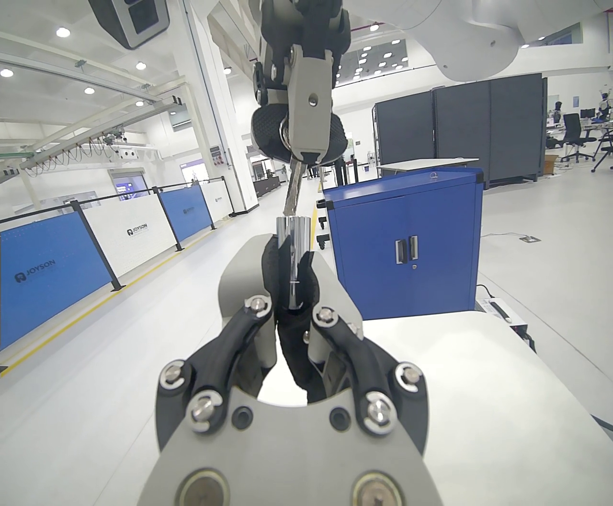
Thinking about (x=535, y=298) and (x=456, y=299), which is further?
(x=535, y=298)

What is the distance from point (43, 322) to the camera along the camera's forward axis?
2.150 metres

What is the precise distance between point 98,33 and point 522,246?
22.223 feet

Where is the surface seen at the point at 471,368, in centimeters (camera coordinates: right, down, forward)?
(29.0, 18.1, 35.6)

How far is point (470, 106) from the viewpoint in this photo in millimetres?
2962

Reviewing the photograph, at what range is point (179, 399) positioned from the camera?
66 millimetres

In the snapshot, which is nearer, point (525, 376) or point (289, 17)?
point (289, 17)

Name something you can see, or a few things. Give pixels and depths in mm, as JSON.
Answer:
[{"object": "blue cabinet", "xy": [407, 250], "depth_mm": 995}, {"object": "chrome lock", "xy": [292, 240], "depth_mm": 120}]

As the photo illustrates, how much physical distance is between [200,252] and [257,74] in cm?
386.6

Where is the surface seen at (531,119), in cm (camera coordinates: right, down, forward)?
(331.3, -191.6, 286.3)

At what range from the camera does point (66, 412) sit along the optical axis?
3.908 feet

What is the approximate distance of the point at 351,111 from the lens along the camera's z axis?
5.913 metres

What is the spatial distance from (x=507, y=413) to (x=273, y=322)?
0.394 m

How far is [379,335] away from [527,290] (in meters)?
1.520

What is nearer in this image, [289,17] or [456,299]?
[289,17]

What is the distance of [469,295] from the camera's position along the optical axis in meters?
1.035

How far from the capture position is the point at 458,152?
10.589ft

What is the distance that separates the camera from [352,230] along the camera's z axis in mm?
994
